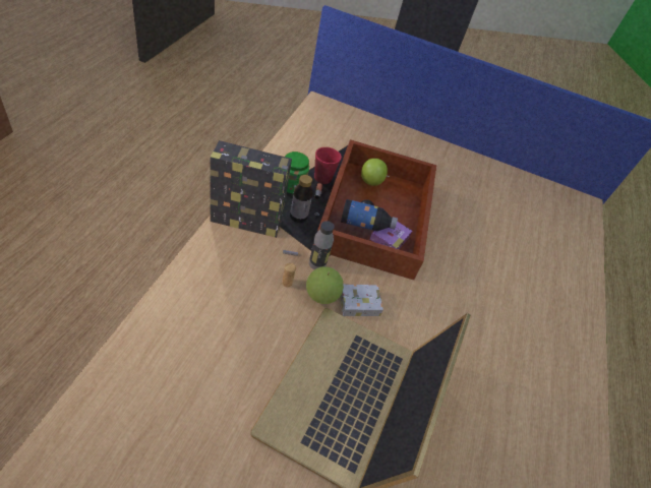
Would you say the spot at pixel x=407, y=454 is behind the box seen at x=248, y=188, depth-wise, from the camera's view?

nope

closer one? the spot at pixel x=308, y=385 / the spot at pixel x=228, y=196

the spot at pixel x=308, y=385

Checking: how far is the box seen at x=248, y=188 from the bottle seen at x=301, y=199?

around 14.9 centimetres

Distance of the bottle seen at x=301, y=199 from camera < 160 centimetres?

yep

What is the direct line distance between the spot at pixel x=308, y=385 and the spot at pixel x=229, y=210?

around 46.1 centimetres

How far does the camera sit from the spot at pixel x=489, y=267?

around 128.9 centimetres

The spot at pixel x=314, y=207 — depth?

around 131.9 centimetres

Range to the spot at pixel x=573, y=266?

around 134.7 centimetres

